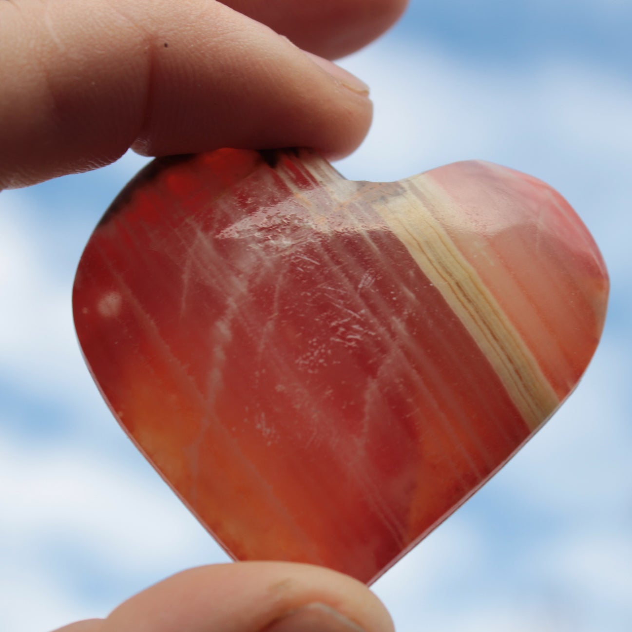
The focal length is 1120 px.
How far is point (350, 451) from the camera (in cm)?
12.0
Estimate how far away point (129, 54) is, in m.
0.116
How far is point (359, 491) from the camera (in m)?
0.120
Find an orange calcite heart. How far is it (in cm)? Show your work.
Pixel: (335, 343)
Edges: (86, 352), (601, 327)
Apparent size = √((601 − 86)² + (352 − 327)²) = 516 px
True size ≈ 5.7 cm
Distance from the camera = focal length × true size ÷ apparent size = 1120 × 5.7 ÷ 516 = 12.4 cm
